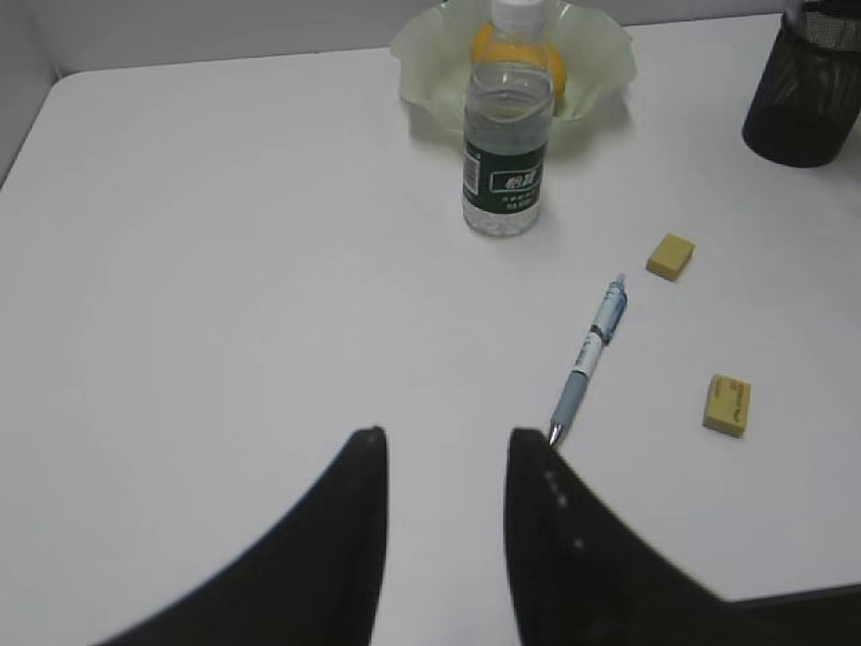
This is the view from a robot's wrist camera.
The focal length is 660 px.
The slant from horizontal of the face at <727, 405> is 9 degrees.
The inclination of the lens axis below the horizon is 51 degrees.
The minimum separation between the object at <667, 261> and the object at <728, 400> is 9 cm.
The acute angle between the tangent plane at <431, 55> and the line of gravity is 30 degrees.
